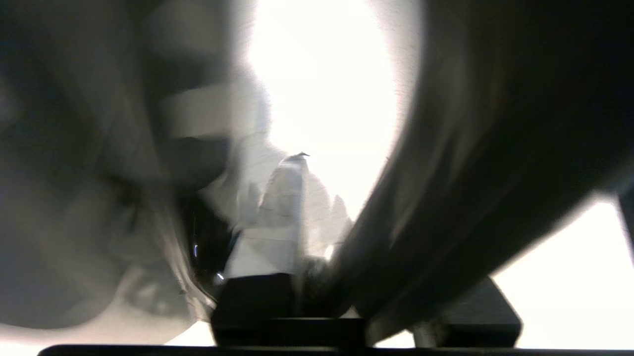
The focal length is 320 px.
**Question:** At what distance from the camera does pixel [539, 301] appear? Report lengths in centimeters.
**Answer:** About 25.0 centimeters.

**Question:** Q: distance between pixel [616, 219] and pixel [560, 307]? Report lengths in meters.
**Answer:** Around 0.112 meters.

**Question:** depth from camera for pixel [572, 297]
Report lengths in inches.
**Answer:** Depth: 10.1 inches.

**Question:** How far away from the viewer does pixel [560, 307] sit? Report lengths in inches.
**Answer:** Looks like 9.9 inches.

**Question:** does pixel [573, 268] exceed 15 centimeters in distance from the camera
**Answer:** Yep

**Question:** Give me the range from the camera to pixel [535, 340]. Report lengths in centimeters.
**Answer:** 23.9 centimeters from the camera.

